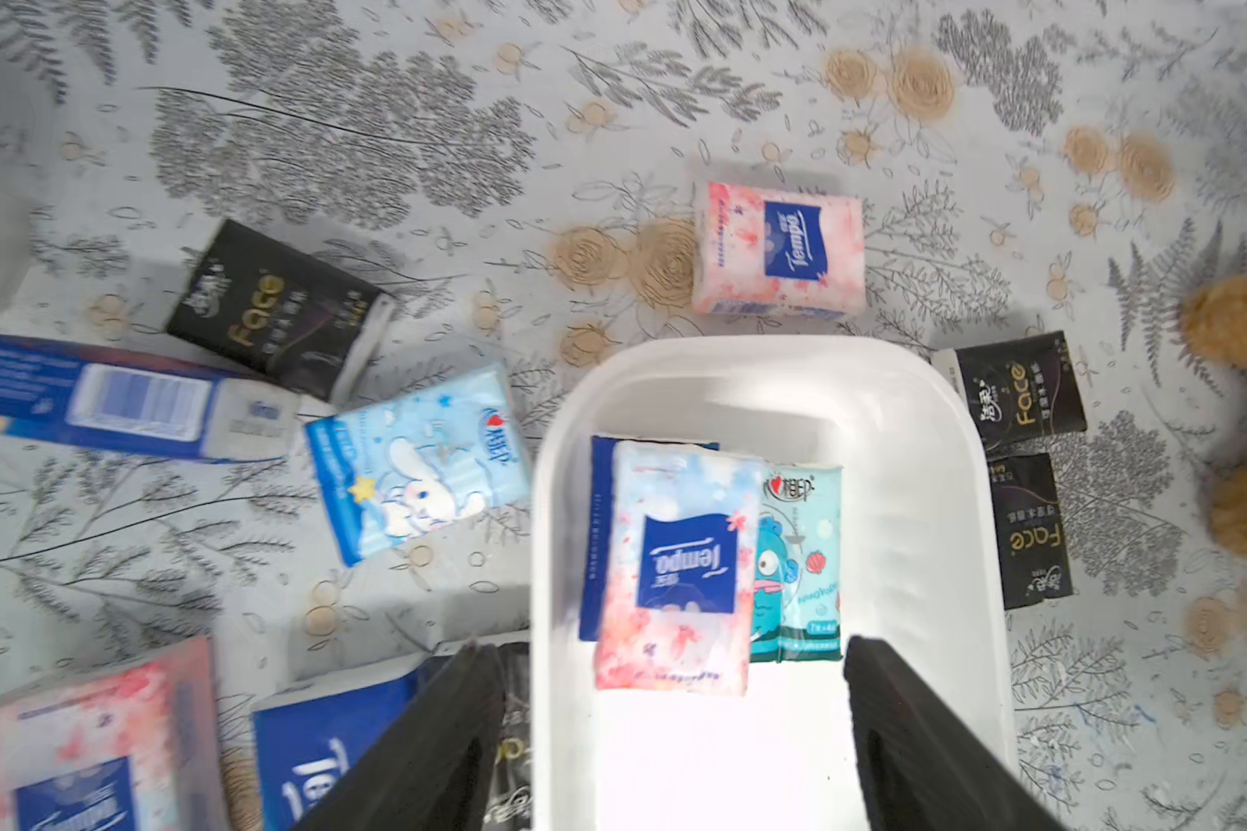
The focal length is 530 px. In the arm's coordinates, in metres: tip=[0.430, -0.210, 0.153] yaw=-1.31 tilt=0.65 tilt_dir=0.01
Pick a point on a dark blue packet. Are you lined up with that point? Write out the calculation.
Dark blue packet: at (598, 536)
Spot straight below the gripper: (618, 572)
Offset right in the image ≈ -0.006 m
Offset up in the image ≈ 0.009 m
Image right, in the arm's axes = (cos(yaw), sin(yaw)) = (cos(-1.31), sin(-1.31)) = (0.258, -0.966)
Image up, in the arm's axes = (-sin(yaw), cos(yaw)) = (0.966, 0.258)
Move = offset right × image right + offset up × image up = -0.006 × (0.258, -0.966) + 0.009 × (0.966, 0.258) = (0.007, 0.008) m
Target = tip + move = (0.430, -0.210) + (0.007, 0.008) = (0.437, -0.202) m
Length of the move = √(0.007² + 0.008²) = 0.011 m
Lined up (within 0.02 m)? 0.011 < 0.02, so yes
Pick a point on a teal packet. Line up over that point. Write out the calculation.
Teal packet: at (798, 559)
Spot straight below the gripper: (618, 572)
Offset right in the image ≈ 0.075 m
Offset up in the image ≈ -0.003 m
Image right, in the arm's axes = (cos(yaw), sin(yaw)) = (cos(-1.31), sin(-1.31)) = (0.258, -0.966)
Image up, in the arm's axes = (-sin(yaw), cos(yaw)) = (0.966, 0.258)
Move = offset right × image right + offset up × image up = 0.075 × (0.258, -0.966) + (-0.003) × (0.966, 0.258) = (0.016, -0.073) m
Target = tip + move = (0.430, -0.210) + (0.016, -0.073) = (0.446, -0.283) m
Length of the move = √(0.016² + (-0.073)²) = 0.075 m
Lined up already (within 0.02 m)? 0.075 ≥ 0.02, so no
